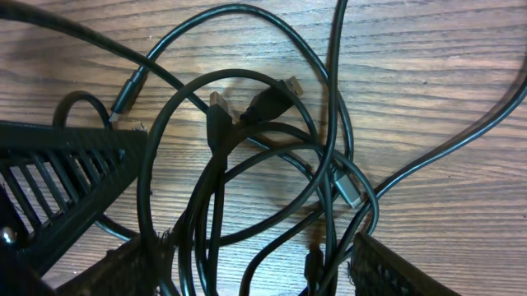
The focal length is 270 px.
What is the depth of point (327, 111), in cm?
16.5
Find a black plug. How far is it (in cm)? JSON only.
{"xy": [127, 97], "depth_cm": 17.3}
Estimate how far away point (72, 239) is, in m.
0.097
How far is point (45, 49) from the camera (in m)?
0.175
